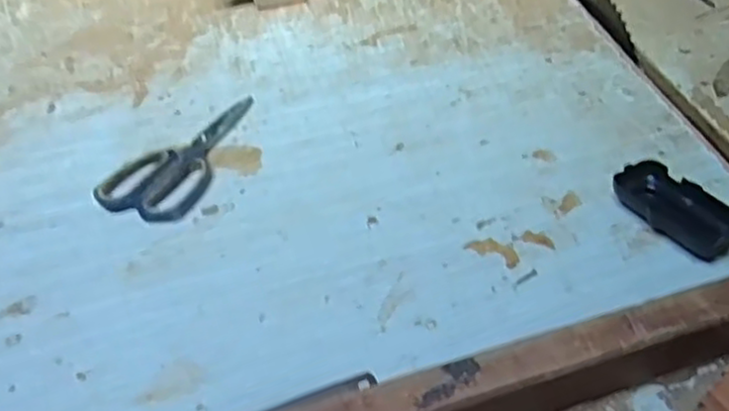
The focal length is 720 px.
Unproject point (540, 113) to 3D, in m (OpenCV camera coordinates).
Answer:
(0.186, -0.096, 0.725)

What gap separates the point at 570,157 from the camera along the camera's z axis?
0.67 metres

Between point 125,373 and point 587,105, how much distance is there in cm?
48.4

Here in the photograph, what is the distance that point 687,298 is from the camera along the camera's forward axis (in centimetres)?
46.9

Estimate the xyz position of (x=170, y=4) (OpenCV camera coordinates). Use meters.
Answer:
(-0.236, -0.259, 0.979)

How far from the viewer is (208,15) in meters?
0.95

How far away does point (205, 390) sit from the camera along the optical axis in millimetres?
534

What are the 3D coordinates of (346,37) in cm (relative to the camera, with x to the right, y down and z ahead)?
(-1.4, -20.3, 87.8)

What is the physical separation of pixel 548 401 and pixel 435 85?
419 millimetres

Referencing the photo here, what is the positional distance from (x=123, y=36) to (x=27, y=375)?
0.48 meters

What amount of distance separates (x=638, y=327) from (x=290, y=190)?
347 millimetres

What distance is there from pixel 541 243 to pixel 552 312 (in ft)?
0.23

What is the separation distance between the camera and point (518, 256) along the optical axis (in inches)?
22.81

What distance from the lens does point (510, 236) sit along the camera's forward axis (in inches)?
23.55

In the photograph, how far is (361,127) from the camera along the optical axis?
2.439 feet

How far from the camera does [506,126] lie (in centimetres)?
71.7

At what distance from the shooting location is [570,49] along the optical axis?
803 mm
